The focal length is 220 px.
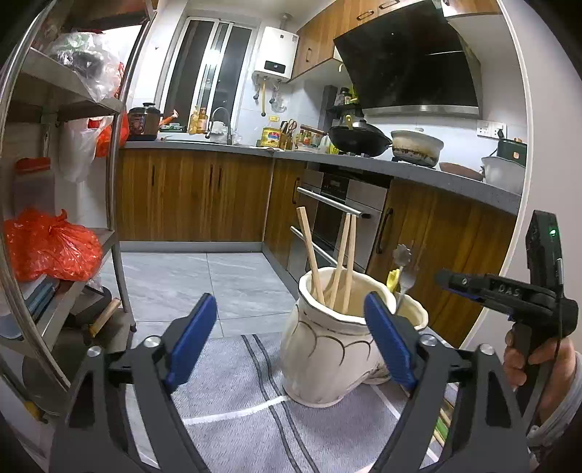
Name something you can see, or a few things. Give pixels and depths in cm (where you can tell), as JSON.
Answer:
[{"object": "metal shelf rack", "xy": [111, 182], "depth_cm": 54.1}, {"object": "orange bag", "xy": [51, 244]}, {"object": "grey striped mat", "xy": [233, 378], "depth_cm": 20.4}]

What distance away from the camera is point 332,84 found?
159.5 centimetres

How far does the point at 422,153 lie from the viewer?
0.73 metres

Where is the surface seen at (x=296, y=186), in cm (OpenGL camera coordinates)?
(4.4, 28.8, -122.5)

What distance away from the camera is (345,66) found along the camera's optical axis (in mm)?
1178

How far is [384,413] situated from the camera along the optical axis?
0.18m

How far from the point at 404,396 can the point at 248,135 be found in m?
2.10

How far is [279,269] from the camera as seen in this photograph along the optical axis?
4.769ft

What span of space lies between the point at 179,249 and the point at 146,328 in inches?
30.98

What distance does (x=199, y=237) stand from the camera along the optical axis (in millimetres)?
1524

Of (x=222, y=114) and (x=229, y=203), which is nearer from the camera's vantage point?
(x=229, y=203)

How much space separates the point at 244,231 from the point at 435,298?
139.0 cm

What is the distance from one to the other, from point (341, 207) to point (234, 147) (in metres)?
0.95

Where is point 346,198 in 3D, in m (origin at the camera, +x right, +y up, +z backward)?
(0.223, 0.156, -0.835)

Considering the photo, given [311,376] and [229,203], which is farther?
[229,203]

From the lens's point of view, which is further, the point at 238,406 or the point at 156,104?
the point at 156,104

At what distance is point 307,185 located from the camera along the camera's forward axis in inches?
43.78

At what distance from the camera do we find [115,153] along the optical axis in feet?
1.70
